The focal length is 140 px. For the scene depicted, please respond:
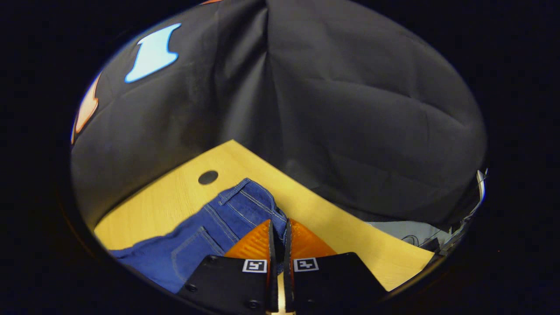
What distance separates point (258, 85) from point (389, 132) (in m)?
0.539

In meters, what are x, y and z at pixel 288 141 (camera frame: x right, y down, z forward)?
(0.036, -0.108, 0.678)

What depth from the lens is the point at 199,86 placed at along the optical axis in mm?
318

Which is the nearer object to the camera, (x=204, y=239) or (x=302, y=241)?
(x=302, y=241)

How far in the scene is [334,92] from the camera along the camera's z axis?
416mm

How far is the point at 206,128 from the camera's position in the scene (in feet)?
1.372

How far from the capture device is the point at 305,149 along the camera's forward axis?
0.648 metres

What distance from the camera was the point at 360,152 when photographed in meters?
0.470

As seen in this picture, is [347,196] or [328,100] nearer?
[328,100]

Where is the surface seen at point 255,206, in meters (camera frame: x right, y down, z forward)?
(-0.036, 0.073, 0.187)

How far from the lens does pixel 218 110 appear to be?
0.423 meters

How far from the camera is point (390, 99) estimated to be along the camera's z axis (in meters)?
0.295

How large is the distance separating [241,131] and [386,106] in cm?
55.1

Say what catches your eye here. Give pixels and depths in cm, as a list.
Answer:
- jeans (227, 214): 18.2 cm
- table (166, 201): 25.2 cm

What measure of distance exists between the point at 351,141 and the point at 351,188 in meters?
0.243

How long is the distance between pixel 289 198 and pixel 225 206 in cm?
11.6

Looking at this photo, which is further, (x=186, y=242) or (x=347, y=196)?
(x=347, y=196)

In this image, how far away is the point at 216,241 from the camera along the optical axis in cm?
14.5
